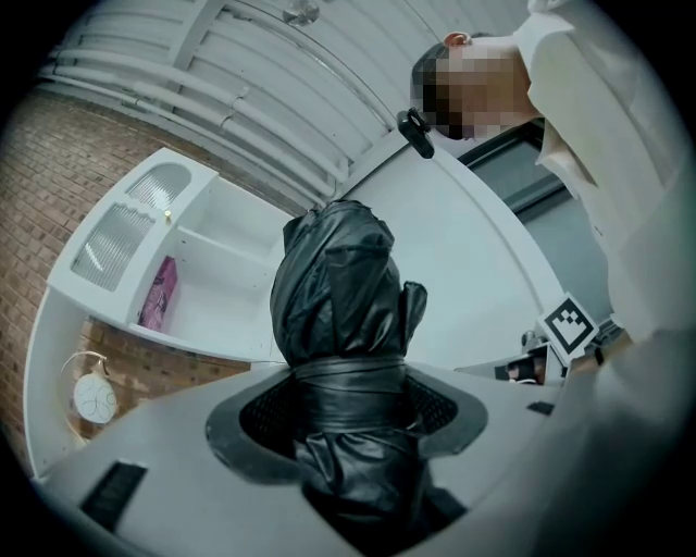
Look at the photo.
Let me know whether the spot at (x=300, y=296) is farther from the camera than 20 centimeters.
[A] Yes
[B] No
B
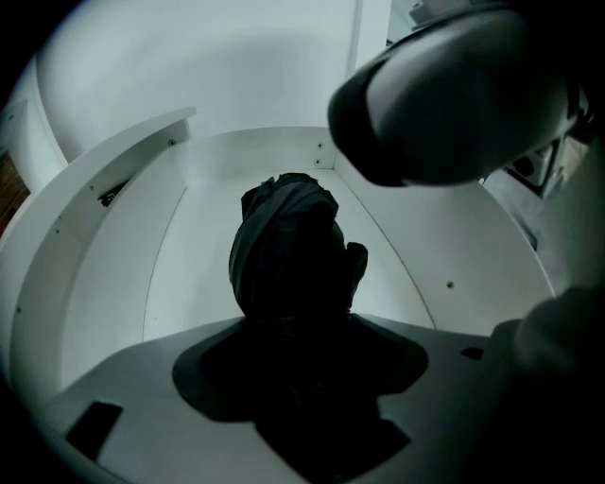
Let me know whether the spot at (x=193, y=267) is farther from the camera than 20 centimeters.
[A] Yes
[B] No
B
